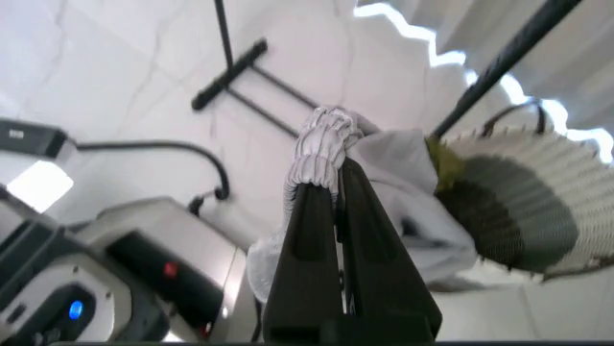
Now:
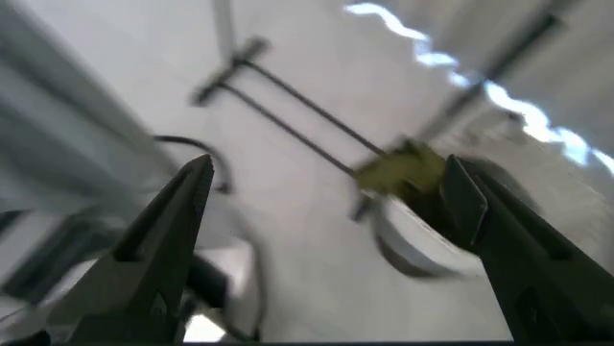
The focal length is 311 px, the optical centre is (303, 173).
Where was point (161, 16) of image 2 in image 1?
[161, 22]
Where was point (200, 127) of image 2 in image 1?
[198, 132]
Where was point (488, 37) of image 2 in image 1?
[502, 30]
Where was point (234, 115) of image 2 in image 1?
[234, 119]
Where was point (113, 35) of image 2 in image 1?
[112, 42]
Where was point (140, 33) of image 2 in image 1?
[139, 39]
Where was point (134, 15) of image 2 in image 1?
[134, 22]
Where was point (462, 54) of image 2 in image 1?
[474, 50]
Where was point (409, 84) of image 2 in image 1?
[417, 82]
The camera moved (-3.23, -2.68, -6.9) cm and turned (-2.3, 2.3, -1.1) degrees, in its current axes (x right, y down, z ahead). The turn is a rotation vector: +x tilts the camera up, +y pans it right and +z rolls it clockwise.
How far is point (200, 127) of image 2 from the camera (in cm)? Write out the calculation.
Same point in image 1: (198, 132)
Lens distortion: small
Corrected for the turn = (198, 132) rotated by (2.3, -2.3, 1.1) degrees = (184, 116)
Shift in x = 184 - 200 = -16 px
Pixels from centre = 184 - 303 = -119 px
Depth = (focal length * move right - pixels from centre * move ahead) / shift = (311 * (-3.23) - (-119) * (-6.9)) / (-16) = (-1004.53 - 821.1) / (-16) = -1825.63 / (-16) = 114.1 cm
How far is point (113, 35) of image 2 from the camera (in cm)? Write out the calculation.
Same point in image 1: (112, 42)
Lens distortion: small
Corrected for the turn = (112, 42) rotated by (2.3, -2.3, 1.1) degrees = (93, 19)
Shift in x = 93 - 113 = -20 px
Pixels from centre = 93 - 303 = -210 px
Depth = (focal length * move right - pixels from centre * move ahead) / shift = (311 * (-3.23) - (-210) * (-6.9)) / (-20) = (-1004.53 - 1449) / (-20) = -2453.53 / (-20) = 122.7 cm
